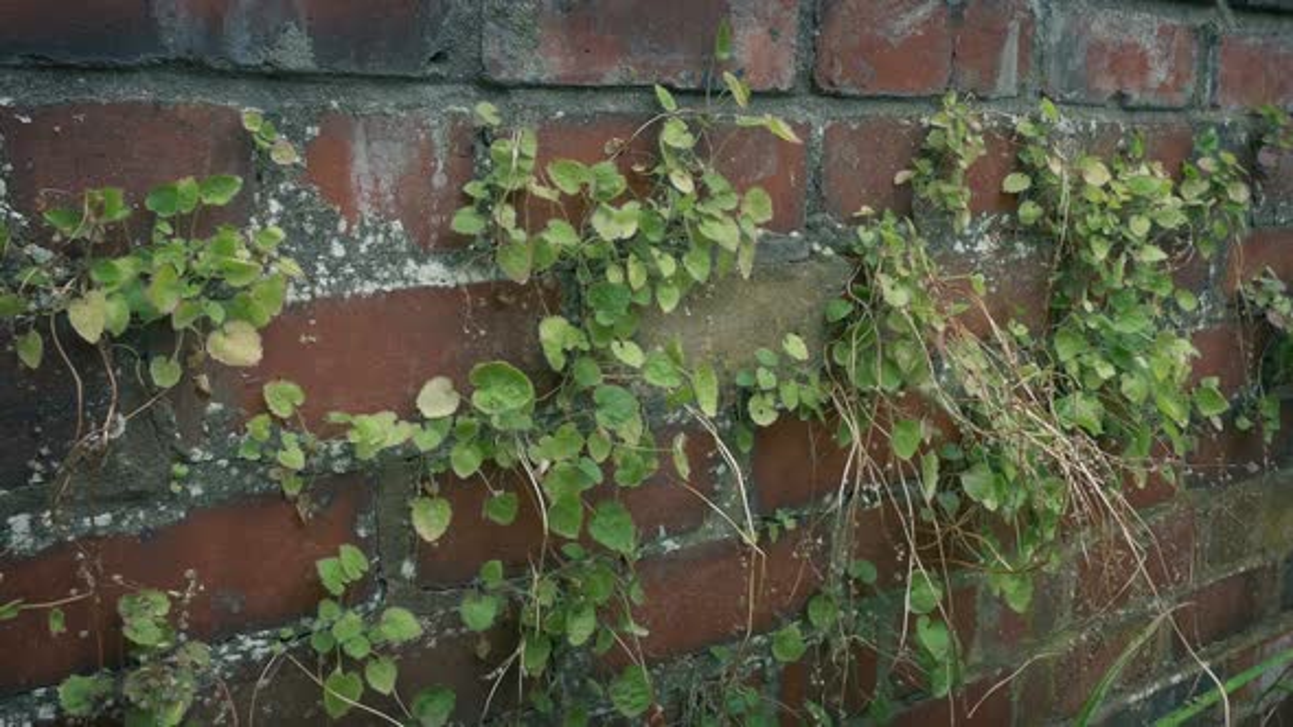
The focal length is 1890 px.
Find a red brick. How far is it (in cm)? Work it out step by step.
Location: (395, 344)
Endpoints: (239, 375), (551, 307)
Span in the image = √((551 − 239)² + (375 − 307)²) = 319 px
Real span ≈ 20.0 cm
Depth = focal length × real span ÷ span in the image = 1890 × 20.0 ÷ 319 = 118.5 cm
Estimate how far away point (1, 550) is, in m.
1.079
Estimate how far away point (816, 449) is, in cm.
140.1
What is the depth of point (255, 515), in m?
1.158
